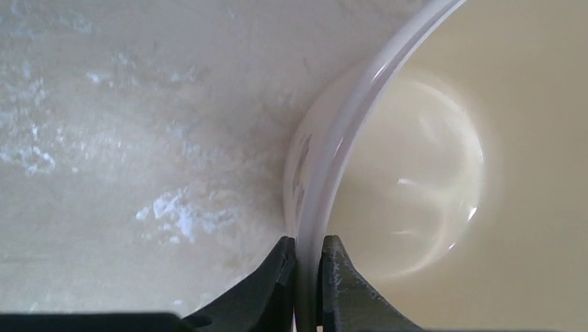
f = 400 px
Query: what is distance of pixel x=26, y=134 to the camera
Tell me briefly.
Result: Around 0.305 m.
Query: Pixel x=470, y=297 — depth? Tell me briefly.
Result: Close to 0.231 m.
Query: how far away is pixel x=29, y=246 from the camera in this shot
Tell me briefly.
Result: 0.309 m from the camera.
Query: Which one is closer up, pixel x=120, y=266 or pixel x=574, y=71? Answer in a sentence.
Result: The nearer one is pixel x=574, y=71.
